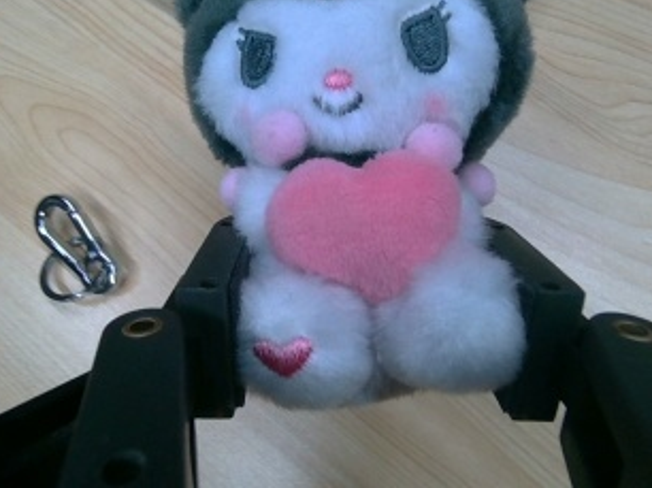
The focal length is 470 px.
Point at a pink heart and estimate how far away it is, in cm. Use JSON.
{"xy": [361, 222], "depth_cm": 7.7}
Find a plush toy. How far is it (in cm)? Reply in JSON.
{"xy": [359, 73], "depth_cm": 8.4}
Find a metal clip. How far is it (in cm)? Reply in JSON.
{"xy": [82, 254], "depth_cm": 19.4}
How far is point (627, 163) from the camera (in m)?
0.19
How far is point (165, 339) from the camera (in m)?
0.07
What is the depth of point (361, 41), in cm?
8.4
